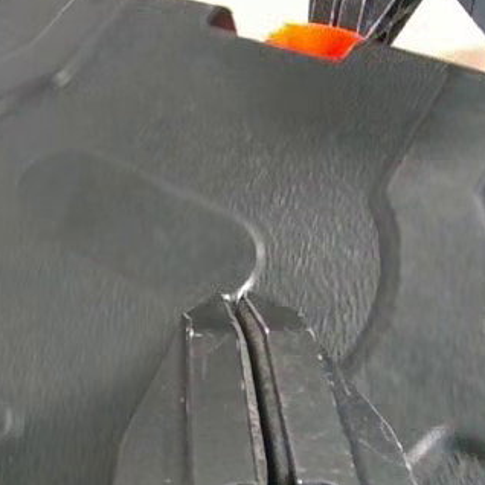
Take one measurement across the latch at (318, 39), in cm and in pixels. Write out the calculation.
True size ≈ 1.8 cm
Endpoints: (275, 31), (351, 46)
Apparent size = sqrt((351 - 275)^2 + (46 - 31)^2) = 77 px
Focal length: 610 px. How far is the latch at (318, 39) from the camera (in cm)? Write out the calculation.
Distance from the camera = focal length * true size / apparent size = 610 * 1.8 / 77 = 14.3 cm
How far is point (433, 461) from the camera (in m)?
0.099
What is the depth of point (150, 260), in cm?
13.3
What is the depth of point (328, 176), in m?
0.136
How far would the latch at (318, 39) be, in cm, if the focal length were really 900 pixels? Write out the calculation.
Distance from the camera = focal length * true size / apparent size = 900 * 1.8 / 77 = 21.0 cm
